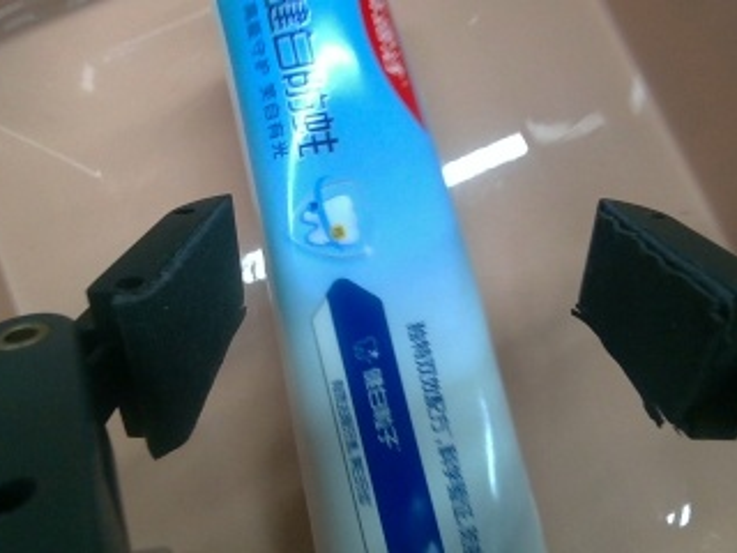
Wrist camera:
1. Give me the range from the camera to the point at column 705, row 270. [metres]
Roughly 0.075m from the viewpoint.
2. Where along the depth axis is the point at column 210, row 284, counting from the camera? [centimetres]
About 9.2cm from the camera.
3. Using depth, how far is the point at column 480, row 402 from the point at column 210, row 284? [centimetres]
They're about 5.5cm apart.
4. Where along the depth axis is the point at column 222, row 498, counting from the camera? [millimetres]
Roughly 122mm.
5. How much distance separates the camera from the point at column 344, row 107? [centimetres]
9.3cm from the camera.
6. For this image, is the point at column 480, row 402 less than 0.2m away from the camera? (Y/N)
Y
